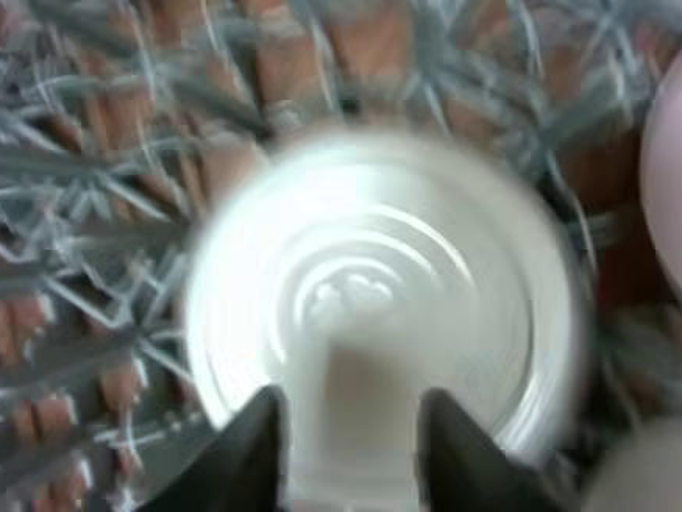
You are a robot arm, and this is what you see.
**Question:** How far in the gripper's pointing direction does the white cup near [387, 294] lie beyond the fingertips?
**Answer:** 31 mm along the approach axis.

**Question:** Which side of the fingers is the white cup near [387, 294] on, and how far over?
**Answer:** 9 mm to the right, more or less.

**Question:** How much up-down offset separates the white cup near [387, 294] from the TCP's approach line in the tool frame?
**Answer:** Roughly 8 mm up.

